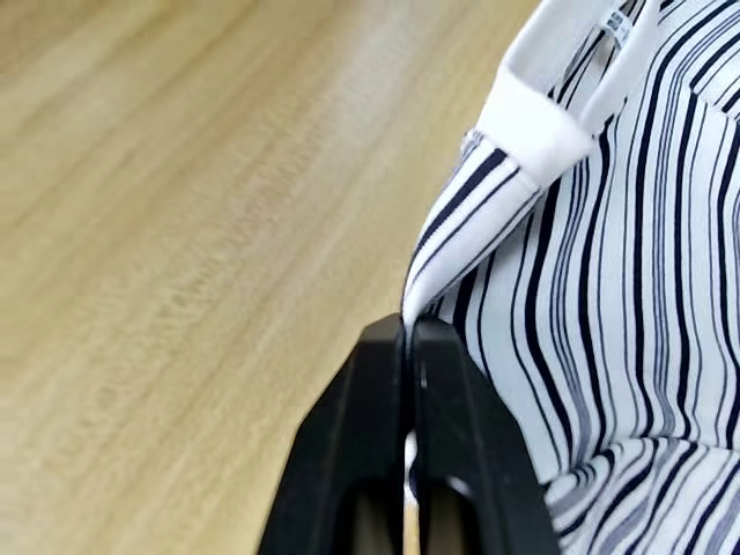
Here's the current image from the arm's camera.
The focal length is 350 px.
The difference in camera distance, the point at (479, 286) minus the point at (386, 405), is 46 millimetres.
The scene depth at the point at (509, 453) is 57 millimetres.
The distance from the point at (190, 245) to the point at (386, 405) is 125 millimetres.
